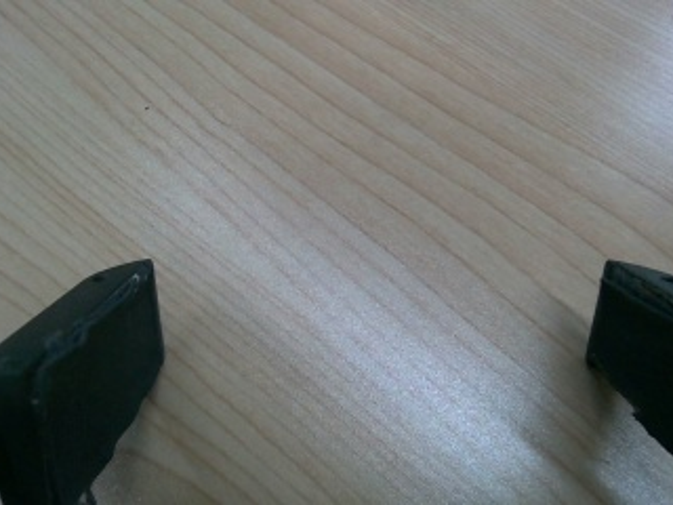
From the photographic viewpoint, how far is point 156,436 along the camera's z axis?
3.55 inches

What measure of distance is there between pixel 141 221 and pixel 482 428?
0.299ft

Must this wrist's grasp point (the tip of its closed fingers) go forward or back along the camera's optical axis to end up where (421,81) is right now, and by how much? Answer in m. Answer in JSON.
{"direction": "forward", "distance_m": 0.022}

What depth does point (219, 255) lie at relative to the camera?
10.9 cm

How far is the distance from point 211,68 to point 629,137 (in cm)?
12.1

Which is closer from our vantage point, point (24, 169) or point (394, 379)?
point (394, 379)

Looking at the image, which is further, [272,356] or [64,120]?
[64,120]

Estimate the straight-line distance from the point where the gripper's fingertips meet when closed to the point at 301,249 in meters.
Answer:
0.019

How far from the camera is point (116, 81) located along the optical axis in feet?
0.442

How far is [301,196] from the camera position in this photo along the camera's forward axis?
0.116 metres

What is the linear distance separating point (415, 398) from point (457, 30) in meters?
0.115

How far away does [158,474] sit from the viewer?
8.7cm

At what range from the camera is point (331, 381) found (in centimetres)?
9.6

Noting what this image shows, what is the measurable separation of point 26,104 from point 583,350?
0.160m

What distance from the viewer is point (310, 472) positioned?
88 mm

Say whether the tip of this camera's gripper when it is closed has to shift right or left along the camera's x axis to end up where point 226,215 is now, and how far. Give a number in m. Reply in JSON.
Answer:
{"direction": "left", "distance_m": 0.036}

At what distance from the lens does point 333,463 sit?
3.48 inches

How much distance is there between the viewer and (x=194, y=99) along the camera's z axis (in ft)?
0.431

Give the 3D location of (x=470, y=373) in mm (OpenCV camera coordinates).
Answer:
(28, 26, 96)

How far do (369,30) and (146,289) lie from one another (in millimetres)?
110

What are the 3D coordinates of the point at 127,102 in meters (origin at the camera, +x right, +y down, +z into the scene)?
(-0.060, -0.043, 0.131)

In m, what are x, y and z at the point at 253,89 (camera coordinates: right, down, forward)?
(-0.024, -0.048, 0.133)

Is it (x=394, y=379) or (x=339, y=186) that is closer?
(x=394, y=379)

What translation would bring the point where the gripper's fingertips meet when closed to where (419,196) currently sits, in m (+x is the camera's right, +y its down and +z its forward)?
(0.013, -0.023, 0.004)

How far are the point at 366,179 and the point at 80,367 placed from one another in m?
0.079
